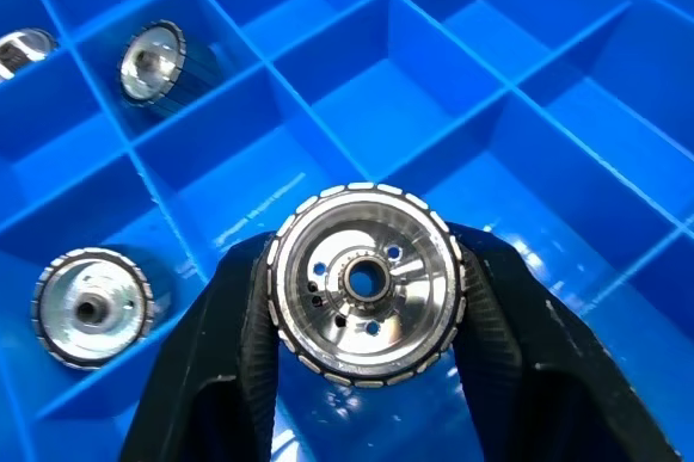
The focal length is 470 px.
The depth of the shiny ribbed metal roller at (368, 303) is 9 centimetres.
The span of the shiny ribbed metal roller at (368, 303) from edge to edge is 4 centimetres.
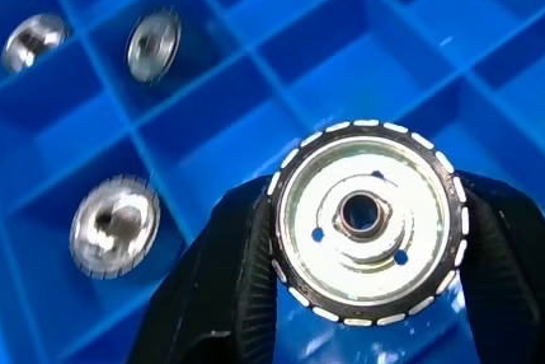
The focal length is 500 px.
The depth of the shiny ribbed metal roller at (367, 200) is 10 centimetres.
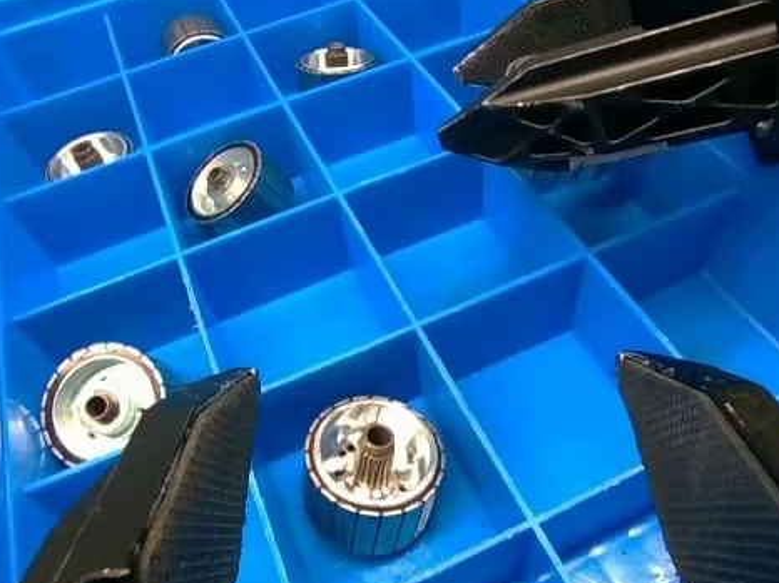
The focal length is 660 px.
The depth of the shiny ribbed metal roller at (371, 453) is 17 centimetres.
